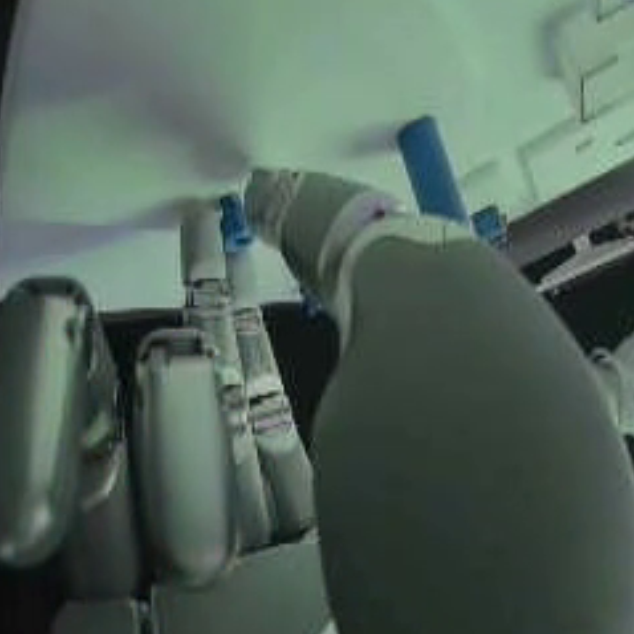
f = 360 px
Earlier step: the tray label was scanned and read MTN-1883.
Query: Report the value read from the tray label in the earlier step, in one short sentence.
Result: The tray label read MTN-1883.
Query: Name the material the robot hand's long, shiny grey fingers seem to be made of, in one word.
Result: Metal
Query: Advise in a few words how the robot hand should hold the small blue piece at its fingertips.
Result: Pinch it gently but securely.
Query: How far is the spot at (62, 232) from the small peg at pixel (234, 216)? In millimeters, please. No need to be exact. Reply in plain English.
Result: Around 69 millimeters, point to point.
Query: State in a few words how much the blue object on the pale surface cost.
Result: Can't tell from the photo.
